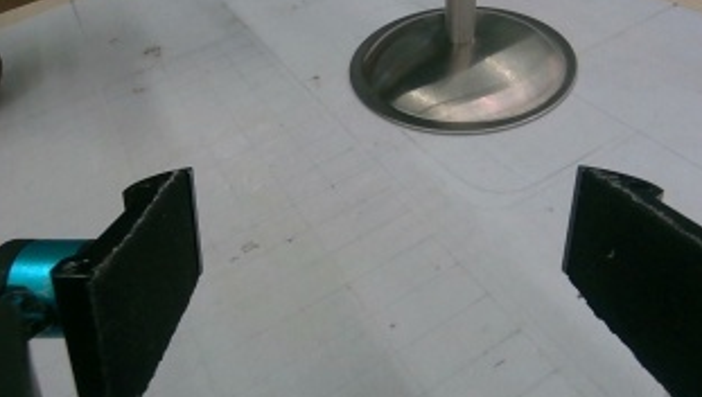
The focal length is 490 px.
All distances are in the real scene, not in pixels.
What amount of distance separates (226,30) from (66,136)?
15.4cm

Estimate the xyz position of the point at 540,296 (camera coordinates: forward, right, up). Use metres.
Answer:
(0.210, 0.079, -0.041)

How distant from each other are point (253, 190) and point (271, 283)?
6.4 cm

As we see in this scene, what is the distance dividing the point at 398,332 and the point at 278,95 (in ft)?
0.622

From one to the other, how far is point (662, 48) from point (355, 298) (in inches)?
10.18

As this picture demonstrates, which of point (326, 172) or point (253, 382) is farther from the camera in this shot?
point (326, 172)

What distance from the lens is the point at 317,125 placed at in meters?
0.304

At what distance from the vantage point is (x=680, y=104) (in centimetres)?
27.8

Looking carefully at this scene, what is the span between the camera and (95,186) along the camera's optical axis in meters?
0.292

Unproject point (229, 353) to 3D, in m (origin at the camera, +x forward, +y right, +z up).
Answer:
(0.208, -0.052, -0.065)

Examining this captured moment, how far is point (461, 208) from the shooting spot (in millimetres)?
246

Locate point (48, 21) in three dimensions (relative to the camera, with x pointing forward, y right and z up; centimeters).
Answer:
(46.3, -29.9, 17.5)

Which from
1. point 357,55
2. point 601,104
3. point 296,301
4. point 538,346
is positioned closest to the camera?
point 538,346

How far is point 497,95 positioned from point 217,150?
174 mm

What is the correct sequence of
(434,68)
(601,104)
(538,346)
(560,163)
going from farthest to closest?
(434,68)
(601,104)
(560,163)
(538,346)

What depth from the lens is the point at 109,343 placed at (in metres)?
0.066

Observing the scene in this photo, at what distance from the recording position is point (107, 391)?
2.60 inches

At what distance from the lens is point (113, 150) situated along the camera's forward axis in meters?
0.314

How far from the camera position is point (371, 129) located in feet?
0.966

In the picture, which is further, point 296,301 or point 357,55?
point 357,55

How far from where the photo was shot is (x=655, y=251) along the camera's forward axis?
0.079m

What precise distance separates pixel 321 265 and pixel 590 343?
0.116m

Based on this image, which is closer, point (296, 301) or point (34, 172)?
point (296, 301)
